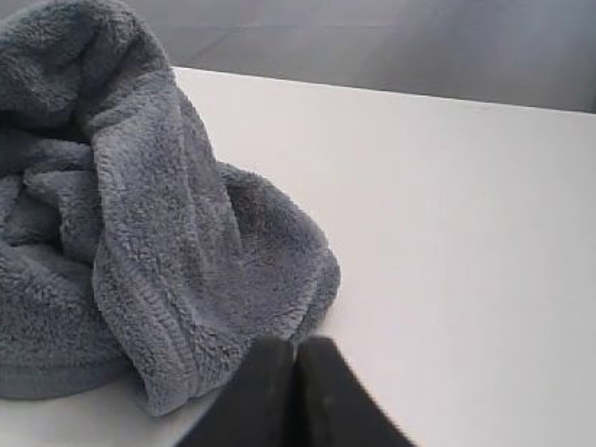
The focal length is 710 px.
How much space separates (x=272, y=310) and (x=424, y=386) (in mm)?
87

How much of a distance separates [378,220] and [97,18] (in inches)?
8.79

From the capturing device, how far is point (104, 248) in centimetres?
31.3

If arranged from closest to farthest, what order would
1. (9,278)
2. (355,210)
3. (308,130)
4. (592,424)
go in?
(9,278) < (592,424) < (355,210) < (308,130)

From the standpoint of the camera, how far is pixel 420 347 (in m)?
0.391

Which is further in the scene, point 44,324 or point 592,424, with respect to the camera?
point 592,424

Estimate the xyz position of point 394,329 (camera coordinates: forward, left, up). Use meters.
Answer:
(0.400, -0.054, -0.059)

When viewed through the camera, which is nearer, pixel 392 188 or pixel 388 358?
pixel 388 358

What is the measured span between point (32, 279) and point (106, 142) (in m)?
0.078

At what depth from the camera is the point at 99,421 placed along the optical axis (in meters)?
0.323

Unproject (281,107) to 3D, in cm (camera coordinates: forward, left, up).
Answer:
(62.5, 1.5, 10.2)

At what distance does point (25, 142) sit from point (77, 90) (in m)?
0.041

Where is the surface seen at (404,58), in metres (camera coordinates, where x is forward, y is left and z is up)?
(1.153, -0.171, 0.266)

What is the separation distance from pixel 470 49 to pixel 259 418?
113.1 centimetres

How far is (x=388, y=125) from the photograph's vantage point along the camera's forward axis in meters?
0.618

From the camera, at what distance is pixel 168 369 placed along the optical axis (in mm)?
298

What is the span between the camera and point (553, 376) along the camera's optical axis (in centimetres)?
38.4

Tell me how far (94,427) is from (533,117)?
502 millimetres

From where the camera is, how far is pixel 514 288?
0.445 m

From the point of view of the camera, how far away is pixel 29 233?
366mm

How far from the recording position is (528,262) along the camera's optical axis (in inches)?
18.54

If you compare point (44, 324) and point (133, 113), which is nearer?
point (44, 324)

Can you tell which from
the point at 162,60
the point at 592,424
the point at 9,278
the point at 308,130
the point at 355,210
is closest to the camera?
the point at 9,278
